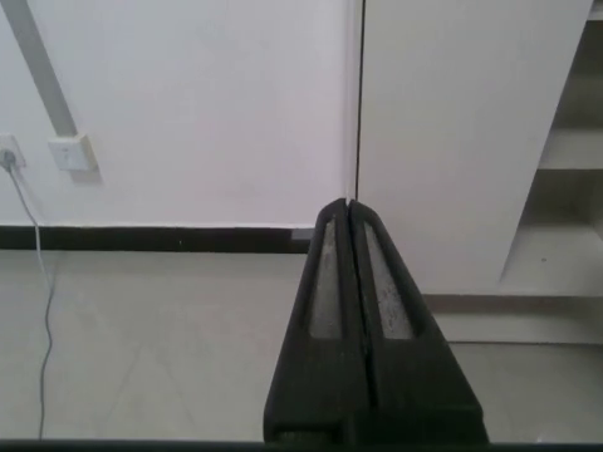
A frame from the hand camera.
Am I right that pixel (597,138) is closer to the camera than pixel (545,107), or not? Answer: No
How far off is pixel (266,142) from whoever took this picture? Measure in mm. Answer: 917 millimetres
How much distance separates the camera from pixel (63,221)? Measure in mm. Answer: 1071 millimetres
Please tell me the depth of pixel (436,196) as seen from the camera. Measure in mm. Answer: 641 millimetres
